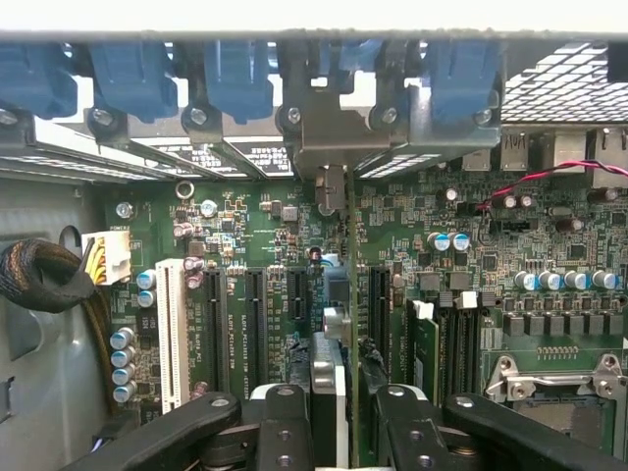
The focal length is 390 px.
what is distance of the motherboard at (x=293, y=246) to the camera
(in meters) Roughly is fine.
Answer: I'd say 0.19 m.
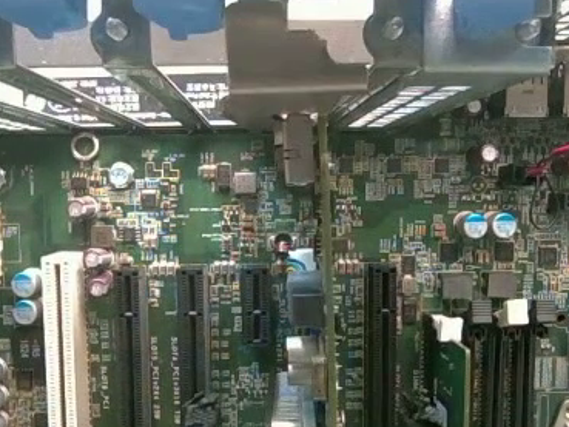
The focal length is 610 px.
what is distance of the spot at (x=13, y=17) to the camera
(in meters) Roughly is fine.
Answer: I'd say 0.08 m.
